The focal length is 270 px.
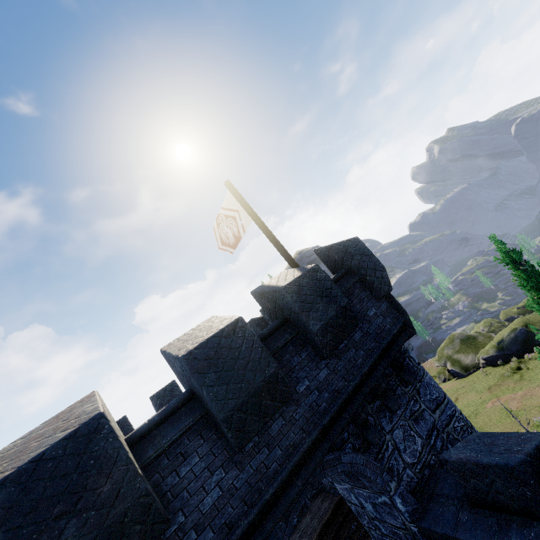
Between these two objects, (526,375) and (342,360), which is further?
(526,375)

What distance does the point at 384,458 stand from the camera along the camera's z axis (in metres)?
6.00

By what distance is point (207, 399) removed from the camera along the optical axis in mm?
4344

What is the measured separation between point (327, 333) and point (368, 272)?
106 inches

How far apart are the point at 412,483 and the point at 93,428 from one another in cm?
654

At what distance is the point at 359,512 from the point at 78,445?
23.3 feet

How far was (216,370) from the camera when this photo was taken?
458 cm

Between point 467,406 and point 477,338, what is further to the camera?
point 477,338

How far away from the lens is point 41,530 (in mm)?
3055

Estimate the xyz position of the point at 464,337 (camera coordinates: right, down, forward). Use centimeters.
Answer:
(3147, 1085, 4369)

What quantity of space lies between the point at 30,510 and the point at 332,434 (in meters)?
4.67

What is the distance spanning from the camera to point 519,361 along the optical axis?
3316 centimetres

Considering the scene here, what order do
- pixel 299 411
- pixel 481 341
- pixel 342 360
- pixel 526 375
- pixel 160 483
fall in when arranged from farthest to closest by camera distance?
1. pixel 481 341
2. pixel 526 375
3. pixel 342 360
4. pixel 299 411
5. pixel 160 483

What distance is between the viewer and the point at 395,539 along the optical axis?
6.21 meters

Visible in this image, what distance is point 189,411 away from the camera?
181 inches

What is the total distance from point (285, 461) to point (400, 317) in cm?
488

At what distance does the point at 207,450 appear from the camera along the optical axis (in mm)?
4430

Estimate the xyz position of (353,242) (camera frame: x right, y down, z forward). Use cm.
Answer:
(243, -79, 780)

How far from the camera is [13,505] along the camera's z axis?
3.06 m

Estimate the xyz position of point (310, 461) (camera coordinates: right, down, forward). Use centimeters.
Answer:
(76, 359, 504)

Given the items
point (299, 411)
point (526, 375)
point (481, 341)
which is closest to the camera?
point (299, 411)

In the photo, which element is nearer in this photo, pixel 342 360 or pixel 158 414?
pixel 158 414

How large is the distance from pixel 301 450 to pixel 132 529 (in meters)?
2.76
